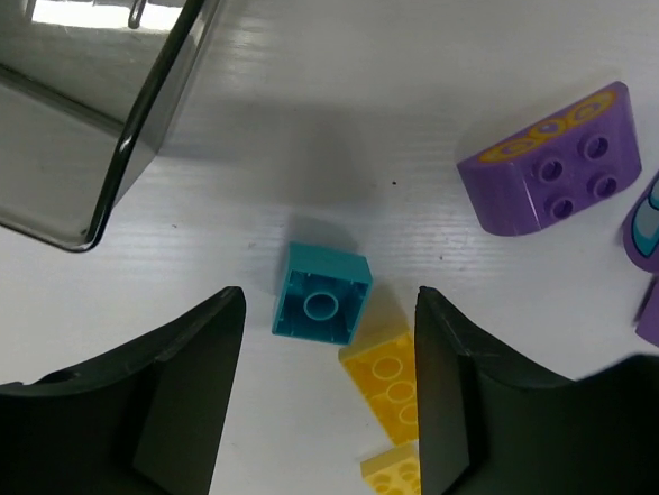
Input: Does the spot at (309, 260) appear deeper in the image than the spot at (469, 282)? Write 1 for yes and 0 for no.
Output: 0
Input: Based on this photo, what's the distance between the spot at (354, 220) and the spot at (482, 107)?
Output: 6.2 centimeters
Input: What's the z-distance of the spot at (284, 308) from the camera?
Output: 16.9 centimeters
Input: Find the distance between the spot at (482, 107) and the camera.
Output: 15.7 centimeters
Input: Determine the distance from the spot at (284, 308) to the spot at (53, 43).
Output: 11.6 centimeters
Input: How far from the spot at (18, 340) is the spot at (309, 260)?
Output: 13.3 centimeters
Input: Quick one: how much further out is the spot at (18, 340) than the spot at (53, 43)?
Output: 5.1 centimeters
